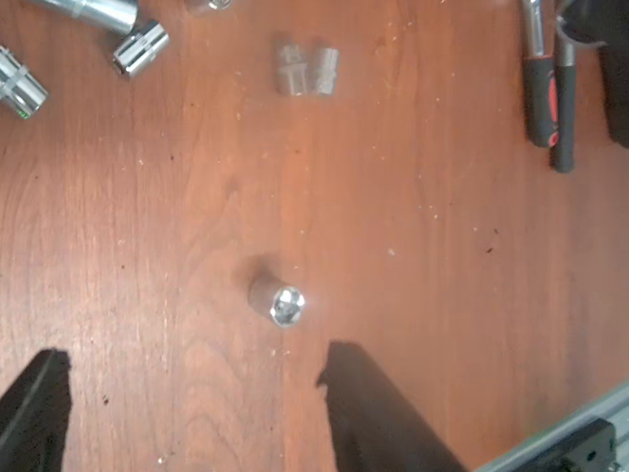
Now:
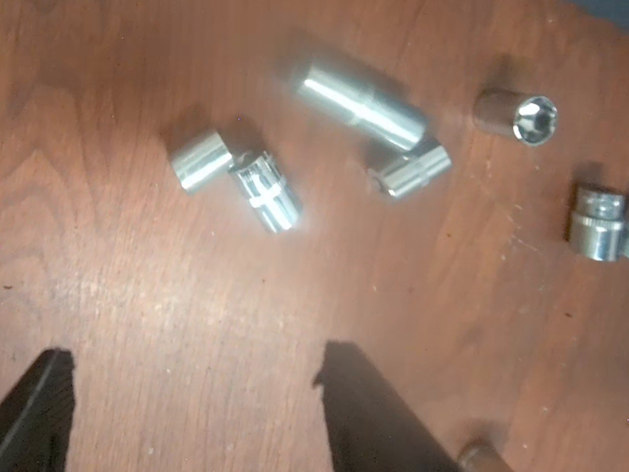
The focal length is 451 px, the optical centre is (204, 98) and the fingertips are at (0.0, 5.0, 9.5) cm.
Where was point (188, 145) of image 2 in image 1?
out of view
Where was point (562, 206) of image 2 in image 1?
[270, 67]
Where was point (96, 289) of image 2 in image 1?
out of view
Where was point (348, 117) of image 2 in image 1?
[70, 9]
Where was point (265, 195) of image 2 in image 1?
[10, 80]
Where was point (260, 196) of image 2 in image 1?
[6, 82]
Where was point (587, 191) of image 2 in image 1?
[280, 48]
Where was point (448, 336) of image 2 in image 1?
[214, 191]
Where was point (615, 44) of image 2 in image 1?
out of view
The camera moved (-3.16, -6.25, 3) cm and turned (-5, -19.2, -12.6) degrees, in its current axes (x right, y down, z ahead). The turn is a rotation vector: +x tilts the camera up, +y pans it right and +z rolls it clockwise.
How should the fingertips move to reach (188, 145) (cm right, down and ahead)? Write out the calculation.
Same point in image 1: out of view, so can't triangulate
Estimated depth ≈ 16.7 cm
Right of the camera = (x - centre x) * depth / focal length = (188 - 204) * 16.7 / 451 = -0.6 cm
Down from the camera = (y - centre y) * depth / focal length = (145 - 98) * 16.7 / 451 = 1.7 cm
Offset = (right, down, depth) - fingertips = (-0.6, 1.7, 16.7) - (0.0, 5.0, 9.5) = (-0.6, -3.3, 7.2) cm
Between the fingers? no
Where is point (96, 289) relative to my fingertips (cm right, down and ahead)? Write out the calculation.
Same point in image 1: out of view, so can't triangulate
Estimated depth ≈ 17.1 cm
Right of the camera ≈ -4.1 cm
Down from the camera ≈ 6.8 cm
Offset = (right, down, depth) - fingertips = (-4.1, 6.8, 17.1) - (0.0, 5.0, 9.5) = (-4.1, 1.8, 7.6) cm
Between the fingers? no
